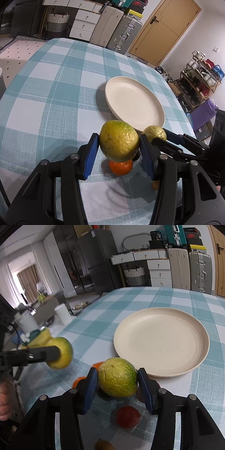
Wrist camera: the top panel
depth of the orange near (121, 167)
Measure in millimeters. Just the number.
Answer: 176
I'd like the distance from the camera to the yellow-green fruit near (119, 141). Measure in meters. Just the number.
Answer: 0.114
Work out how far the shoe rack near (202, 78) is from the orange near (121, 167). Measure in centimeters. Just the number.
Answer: 207.4
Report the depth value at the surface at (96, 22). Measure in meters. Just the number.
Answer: 1.363
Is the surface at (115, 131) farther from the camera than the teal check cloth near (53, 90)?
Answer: No.
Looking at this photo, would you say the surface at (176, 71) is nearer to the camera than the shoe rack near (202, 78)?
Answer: No.
